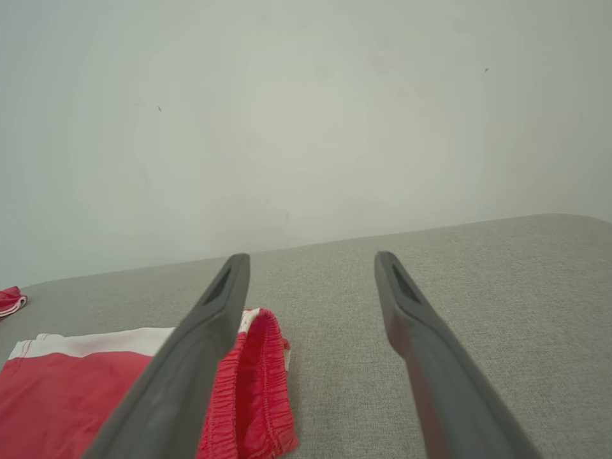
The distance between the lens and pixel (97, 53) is 597 mm.
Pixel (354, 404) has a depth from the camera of 211 mm.
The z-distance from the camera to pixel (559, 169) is 536 mm.
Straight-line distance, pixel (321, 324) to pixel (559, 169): 542 mm.
